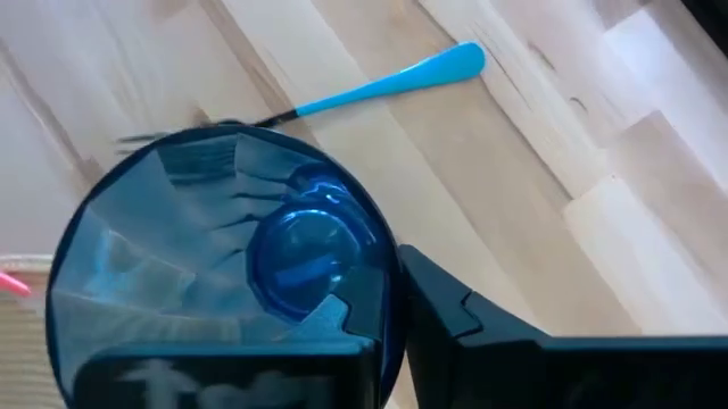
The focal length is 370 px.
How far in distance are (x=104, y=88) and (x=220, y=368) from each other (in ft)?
0.78

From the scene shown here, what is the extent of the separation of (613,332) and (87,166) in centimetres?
30.6

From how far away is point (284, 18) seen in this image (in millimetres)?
216

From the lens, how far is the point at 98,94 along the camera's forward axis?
210mm

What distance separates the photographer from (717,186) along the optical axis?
0.688ft

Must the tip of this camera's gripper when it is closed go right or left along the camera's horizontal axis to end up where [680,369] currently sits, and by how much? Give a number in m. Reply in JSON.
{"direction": "right", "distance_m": 0.020}

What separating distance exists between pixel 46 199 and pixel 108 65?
0.08 metres

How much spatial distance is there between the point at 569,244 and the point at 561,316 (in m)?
0.04

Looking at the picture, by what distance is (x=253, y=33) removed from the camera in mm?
215

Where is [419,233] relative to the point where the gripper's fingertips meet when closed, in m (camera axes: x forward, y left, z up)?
(0.096, -0.021, 0.001)

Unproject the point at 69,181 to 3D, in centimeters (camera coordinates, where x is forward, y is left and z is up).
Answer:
(20.5, 16.3, 1.2)

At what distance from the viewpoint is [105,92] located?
0.21m

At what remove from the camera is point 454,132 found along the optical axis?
211 millimetres

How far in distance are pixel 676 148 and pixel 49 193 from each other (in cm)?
35.6

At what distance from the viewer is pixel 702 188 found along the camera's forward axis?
8.25 inches

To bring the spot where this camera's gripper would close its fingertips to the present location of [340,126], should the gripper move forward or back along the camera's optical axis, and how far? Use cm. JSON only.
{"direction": "forward", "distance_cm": 10.1}

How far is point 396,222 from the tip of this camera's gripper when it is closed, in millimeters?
97

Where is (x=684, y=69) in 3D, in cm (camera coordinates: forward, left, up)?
(21.7, -19.0, 7.8)

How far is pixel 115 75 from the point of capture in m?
0.21

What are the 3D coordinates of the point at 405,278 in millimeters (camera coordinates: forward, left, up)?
(90, -10, -19)

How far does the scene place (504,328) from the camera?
0.201 feet

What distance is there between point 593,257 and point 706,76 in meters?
0.13
